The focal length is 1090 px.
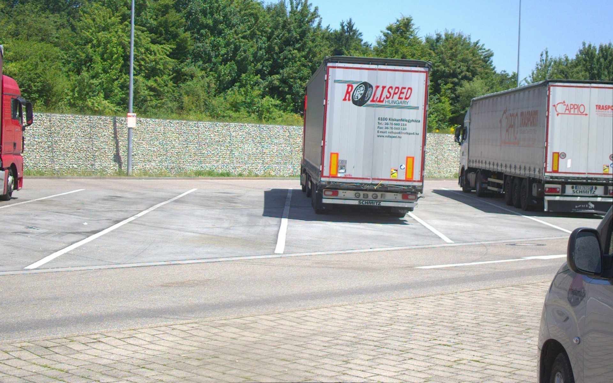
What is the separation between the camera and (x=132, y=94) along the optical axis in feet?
169

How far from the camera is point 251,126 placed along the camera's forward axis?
5377 cm

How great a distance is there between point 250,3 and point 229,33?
2.64m

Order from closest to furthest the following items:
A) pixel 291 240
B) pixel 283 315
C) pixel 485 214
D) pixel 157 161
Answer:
1. pixel 283 315
2. pixel 291 240
3. pixel 485 214
4. pixel 157 161

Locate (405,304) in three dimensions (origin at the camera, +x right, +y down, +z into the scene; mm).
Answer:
(1009, 1162, 10913)

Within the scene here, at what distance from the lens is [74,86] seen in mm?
48700

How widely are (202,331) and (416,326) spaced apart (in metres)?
1.96

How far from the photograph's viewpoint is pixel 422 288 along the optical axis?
44.2 feet

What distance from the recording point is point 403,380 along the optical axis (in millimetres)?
7266

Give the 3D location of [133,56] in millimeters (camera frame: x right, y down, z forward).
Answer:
(-8006, -6088, 51143)

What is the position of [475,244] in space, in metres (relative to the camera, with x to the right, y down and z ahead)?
(3.49, 1.15, 22.31)

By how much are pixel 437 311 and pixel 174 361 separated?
3553mm

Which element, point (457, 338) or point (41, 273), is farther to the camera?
point (41, 273)

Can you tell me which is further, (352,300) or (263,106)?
(263,106)

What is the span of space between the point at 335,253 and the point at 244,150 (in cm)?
3419

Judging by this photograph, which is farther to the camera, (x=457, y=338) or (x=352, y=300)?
(x=352, y=300)

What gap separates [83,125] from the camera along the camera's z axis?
154 feet

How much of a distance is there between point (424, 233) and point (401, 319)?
47.2 ft

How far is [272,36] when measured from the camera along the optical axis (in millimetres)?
59309

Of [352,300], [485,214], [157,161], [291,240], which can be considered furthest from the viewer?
[157,161]

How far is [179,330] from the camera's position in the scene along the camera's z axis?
8904 mm

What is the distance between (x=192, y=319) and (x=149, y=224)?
13.5 meters

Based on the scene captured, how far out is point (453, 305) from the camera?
35.9 ft
